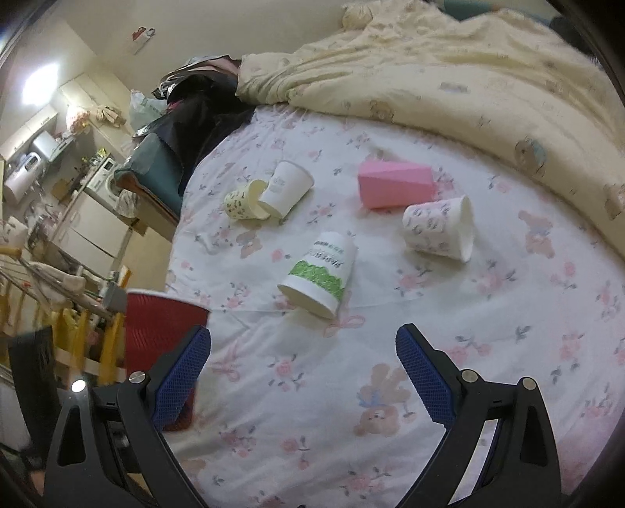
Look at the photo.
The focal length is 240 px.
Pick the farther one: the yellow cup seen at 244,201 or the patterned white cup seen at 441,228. the yellow cup
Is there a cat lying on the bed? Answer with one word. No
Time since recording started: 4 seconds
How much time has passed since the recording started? 4 seconds
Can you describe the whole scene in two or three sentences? A gripper with two blue-padded jaws is held over a bed with a floral and teddy bear patterned sheet, where several cups are lying around. A cream cover is bunched up on the far side of the bed. In the background on the left there is a cluttered kitchen area with white cabinets.
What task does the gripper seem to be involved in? Picking up scattered cups
